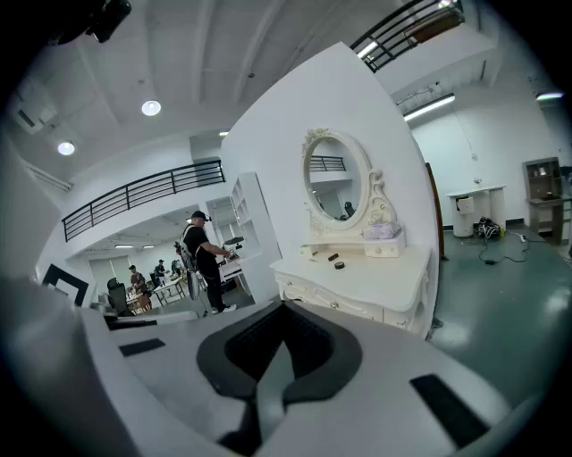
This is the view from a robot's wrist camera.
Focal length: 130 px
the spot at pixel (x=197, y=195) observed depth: 322.7 centimeters
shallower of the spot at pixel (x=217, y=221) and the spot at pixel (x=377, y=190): The spot at pixel (x=377, y=190)
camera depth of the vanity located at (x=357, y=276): 50.6 centimeters
